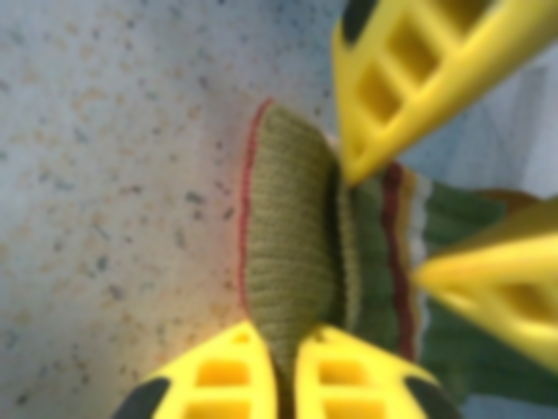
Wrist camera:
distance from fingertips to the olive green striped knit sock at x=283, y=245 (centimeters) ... 2.8
